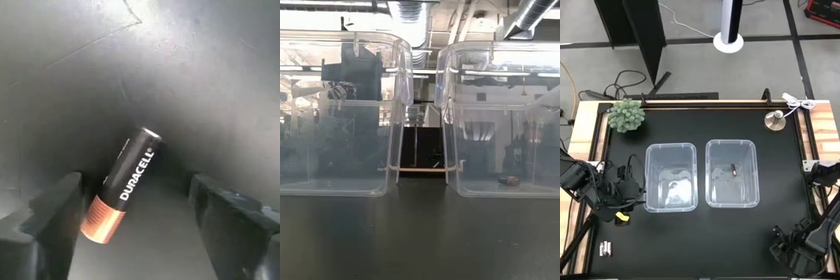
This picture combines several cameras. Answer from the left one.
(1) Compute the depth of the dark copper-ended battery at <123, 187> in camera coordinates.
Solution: 0.105 m
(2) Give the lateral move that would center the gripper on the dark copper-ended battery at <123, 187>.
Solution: left by 0.006 m
